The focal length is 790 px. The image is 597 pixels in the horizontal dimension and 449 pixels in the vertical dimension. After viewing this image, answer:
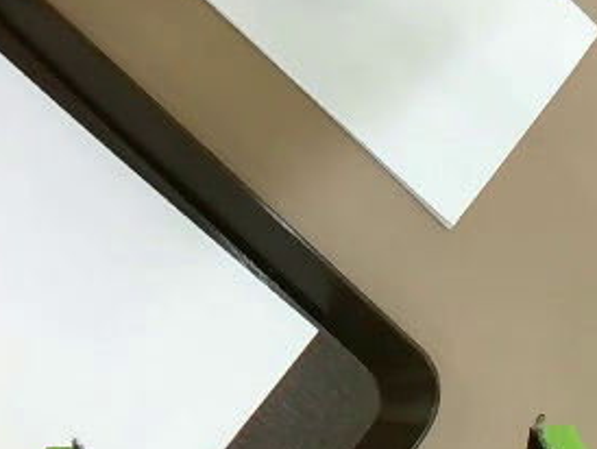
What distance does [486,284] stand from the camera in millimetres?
458

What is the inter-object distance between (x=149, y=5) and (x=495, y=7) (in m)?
0.241

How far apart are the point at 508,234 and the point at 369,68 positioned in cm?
13.2

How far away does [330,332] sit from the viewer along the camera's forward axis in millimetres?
408

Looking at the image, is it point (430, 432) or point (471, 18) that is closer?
point (430, 432)

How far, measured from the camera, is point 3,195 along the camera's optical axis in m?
0.368

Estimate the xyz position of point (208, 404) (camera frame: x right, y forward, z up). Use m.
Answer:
(-0.044, 0.376, -0.088)

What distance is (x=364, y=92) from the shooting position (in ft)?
1.523

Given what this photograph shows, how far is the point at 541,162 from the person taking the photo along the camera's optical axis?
498mm

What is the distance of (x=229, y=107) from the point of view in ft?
1.412

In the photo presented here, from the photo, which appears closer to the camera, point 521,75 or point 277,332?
point 277,332

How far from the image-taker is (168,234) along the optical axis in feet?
1.288

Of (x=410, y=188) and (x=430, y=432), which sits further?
(x=410, y=188)

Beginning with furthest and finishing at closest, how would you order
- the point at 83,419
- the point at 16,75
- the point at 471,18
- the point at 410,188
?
the point at 471,18
the point at 410,188
the point at 16,75
the point at 83,419

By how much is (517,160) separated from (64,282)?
0.290m

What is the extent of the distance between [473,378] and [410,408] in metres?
0.056

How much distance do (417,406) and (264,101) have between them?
0.186 m

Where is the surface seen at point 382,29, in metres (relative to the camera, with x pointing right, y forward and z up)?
(0.053, 0.481, 0.121)

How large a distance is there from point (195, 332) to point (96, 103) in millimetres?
129

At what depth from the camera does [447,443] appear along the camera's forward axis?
0.421 meters

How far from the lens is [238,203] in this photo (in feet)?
1.337

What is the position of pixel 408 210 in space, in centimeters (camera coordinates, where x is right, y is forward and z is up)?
(6.3, 45.2, 0.8)

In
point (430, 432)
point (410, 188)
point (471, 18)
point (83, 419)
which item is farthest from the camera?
point (471, 18)
